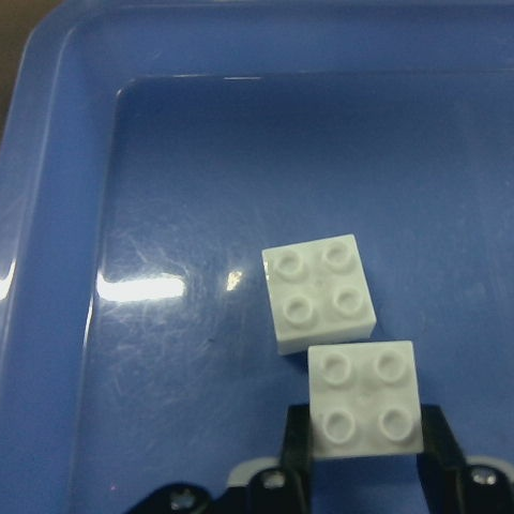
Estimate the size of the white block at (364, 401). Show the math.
Actual span ≈ 3.1 cm
Opposite edges: (361, 344), (368, 455)
Span in pixels = √((368 − 361)² + (455 − 344)²) = 111 px
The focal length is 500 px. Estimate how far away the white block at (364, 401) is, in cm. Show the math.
Depth = focal length × actual span / span in pixels = 500 × 3.1 / 111 = 14.0 cm
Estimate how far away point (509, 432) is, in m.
0.165
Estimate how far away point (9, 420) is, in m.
0.139
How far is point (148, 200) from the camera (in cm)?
19.4
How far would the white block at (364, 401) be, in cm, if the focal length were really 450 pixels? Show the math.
Depth = focal length × actual span / span in pixels = 450 × 3.1 / 111 = 12.6 cm
